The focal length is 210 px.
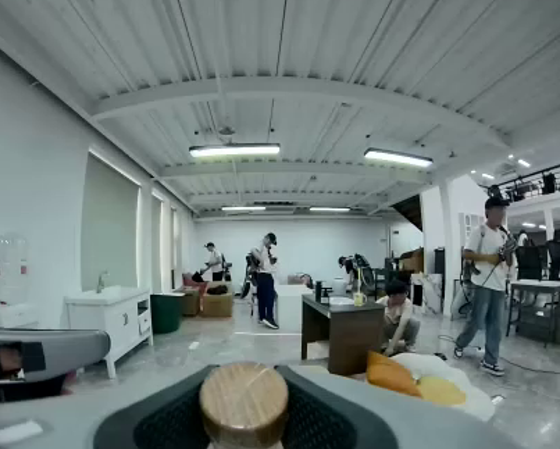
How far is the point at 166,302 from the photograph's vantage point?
8.565 feet

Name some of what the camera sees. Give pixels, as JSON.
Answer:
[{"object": "clear wooden-lidded jar", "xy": [242, 407]}]

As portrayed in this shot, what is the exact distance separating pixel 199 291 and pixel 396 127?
456.3cm

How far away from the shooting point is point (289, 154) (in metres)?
3.599

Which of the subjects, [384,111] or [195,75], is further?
[384,111]

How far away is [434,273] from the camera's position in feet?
14.132

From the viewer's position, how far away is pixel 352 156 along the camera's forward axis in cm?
369.7

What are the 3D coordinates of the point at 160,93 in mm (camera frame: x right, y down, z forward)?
(-1093, -1321, 1731)

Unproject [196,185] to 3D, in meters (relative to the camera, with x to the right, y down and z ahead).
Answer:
(-1.879, -0.937, 4.604)

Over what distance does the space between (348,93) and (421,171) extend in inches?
127.23

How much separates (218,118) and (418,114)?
2.307m

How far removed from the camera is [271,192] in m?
5.216

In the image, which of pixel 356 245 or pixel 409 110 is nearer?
pixel 409 110

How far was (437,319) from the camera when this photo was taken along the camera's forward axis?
3271 millimetres

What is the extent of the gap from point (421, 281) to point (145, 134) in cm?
534.0

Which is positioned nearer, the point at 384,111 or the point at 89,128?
the point at 89,128

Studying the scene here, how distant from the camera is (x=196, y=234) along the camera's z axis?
5105 millimetres

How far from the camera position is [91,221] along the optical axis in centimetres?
200.7
